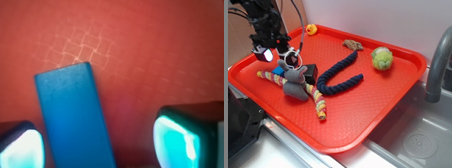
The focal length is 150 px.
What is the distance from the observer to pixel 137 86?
8.8 centimetres

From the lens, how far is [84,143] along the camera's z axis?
0.068m

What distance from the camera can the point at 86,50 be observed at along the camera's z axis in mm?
86

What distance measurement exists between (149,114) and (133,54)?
1.37 inches

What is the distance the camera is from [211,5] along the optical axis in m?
0.093

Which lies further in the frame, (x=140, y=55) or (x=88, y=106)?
(x=140, y=55)

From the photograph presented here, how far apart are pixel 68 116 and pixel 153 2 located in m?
0.081

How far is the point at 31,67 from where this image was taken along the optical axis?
0.083 meters

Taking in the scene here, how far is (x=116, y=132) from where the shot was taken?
8.6 centimetres

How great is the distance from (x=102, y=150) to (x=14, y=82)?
6.2 centimetres

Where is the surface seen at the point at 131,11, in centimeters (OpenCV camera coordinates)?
(1.2, -4.3, 8.8)

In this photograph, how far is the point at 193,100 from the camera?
0.299ft

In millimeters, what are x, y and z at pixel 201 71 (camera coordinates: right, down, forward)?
(53, -7, 92)

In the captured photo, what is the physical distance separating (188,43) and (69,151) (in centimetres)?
8.8

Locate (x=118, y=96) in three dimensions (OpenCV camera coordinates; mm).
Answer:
(4, 7, 87)

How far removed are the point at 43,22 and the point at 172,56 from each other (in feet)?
0.257

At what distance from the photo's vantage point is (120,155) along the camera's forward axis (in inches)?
3.39

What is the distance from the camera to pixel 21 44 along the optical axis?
8.3 centimetres

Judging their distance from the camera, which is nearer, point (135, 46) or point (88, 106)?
point (88, 106)

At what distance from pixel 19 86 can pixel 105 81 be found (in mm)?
49
